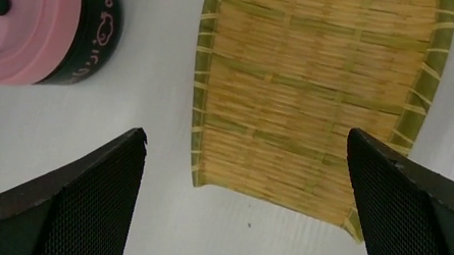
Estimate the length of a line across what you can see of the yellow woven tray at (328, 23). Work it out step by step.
Actual size ≈ 16.5 cm
Edges: (201, 19), (433, 96)
Apparent size = √((433 − 201)² + (96 − 19)²) = 244 px
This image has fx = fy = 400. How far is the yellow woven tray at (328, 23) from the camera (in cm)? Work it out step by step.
Depth = focal length × actual size ÷ apparent size = 400 × 16.5 ÷ 244 = 27.0 cm
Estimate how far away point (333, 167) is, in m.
0.27
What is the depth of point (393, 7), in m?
0.27
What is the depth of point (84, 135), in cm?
36.3
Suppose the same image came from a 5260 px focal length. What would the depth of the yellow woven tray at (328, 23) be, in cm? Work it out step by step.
Depth = focal length × actual size ÷ apparent size = 5260 × 16.5 ÷ 244 = 355.7 cm
